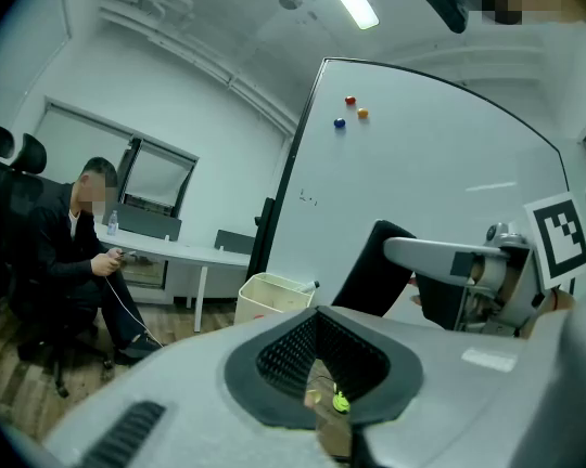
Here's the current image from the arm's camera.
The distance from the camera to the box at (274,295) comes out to 30.7 centimetres.
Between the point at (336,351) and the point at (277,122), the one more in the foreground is the point at (336,351).
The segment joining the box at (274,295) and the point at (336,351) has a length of 24.0 centimetres.
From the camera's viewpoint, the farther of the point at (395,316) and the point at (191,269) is the point at (191,269).
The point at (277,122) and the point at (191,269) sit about 240.5 centimetres from each other.
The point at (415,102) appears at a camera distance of 30.8 centimetres.
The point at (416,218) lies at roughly 29.0 centimetres from the camera.
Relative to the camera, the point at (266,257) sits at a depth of 36.3 centimetres.
